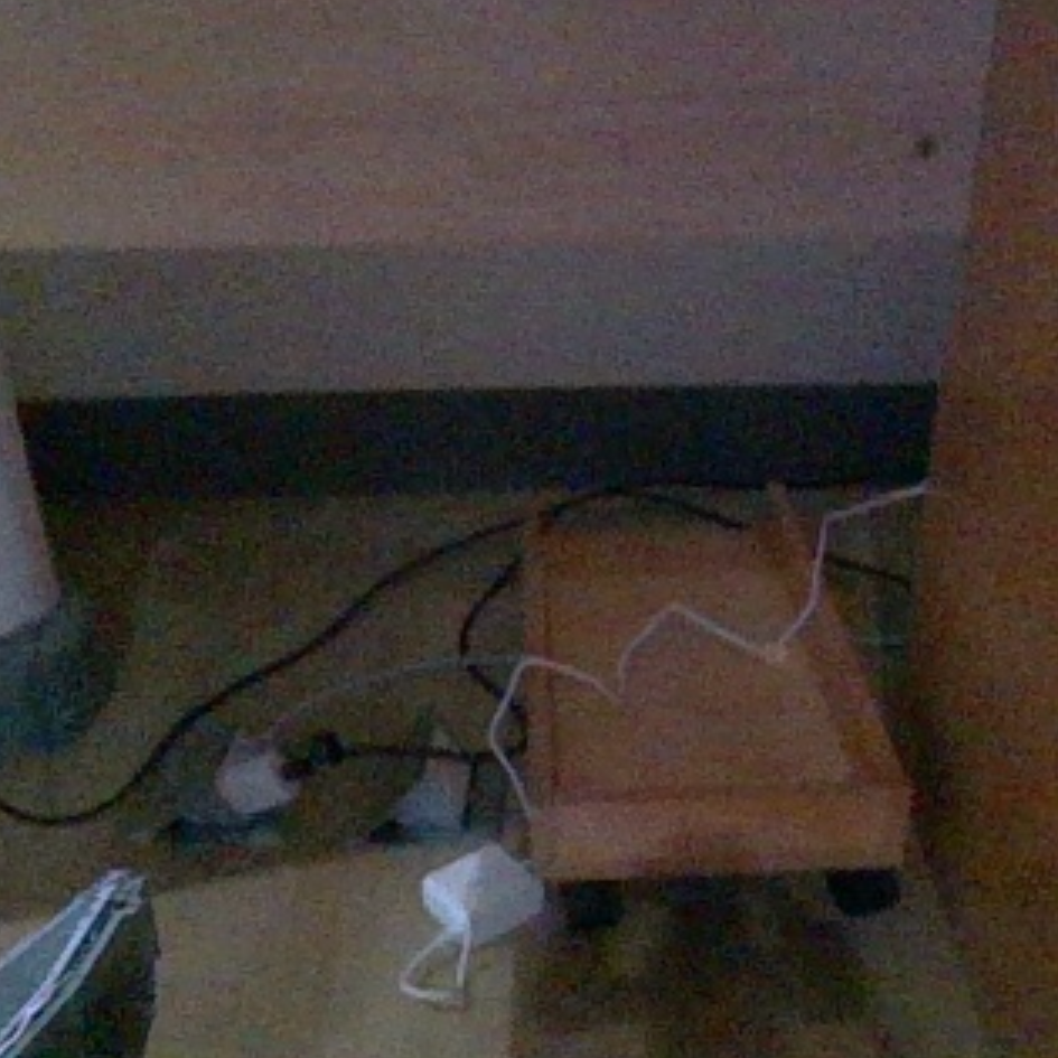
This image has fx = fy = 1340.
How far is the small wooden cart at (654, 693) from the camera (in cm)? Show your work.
Physical span ≈ 26.5 cm
Edges: (519, 700), (871, 683)
Apparent span = √((871 - 519)² + (700 - 683)²) = 352 px
Depth = focal length × physical span / apparent span = 1340 × 26.5 / 352 = 100.9 cm
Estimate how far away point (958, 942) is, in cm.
86.9
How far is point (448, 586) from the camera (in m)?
1.28
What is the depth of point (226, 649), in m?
1.19
